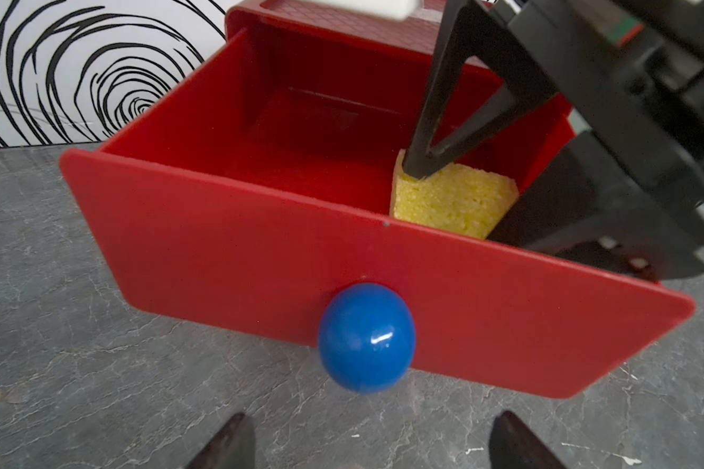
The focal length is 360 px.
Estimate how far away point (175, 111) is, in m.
0.140
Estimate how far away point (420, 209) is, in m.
0.180
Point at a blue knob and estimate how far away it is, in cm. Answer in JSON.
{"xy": [365, 334], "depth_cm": 10.0}
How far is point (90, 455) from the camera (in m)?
0.224
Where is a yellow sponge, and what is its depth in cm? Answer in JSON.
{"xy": [460, 202], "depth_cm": 18.6}
